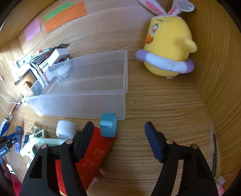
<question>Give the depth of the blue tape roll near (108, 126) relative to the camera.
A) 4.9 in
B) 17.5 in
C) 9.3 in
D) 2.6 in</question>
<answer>A</answer>
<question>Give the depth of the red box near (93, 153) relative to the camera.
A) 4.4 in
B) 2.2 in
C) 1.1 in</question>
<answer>A</answer>
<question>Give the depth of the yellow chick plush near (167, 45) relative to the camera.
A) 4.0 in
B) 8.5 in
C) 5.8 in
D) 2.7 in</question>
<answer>C</answer>
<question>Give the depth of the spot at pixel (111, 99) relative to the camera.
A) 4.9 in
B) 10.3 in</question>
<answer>A</answer>
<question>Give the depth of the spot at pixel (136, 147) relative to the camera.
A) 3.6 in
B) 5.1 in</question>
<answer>B</answer>
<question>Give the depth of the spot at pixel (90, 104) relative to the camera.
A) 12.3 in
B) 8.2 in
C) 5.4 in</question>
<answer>C</answer>
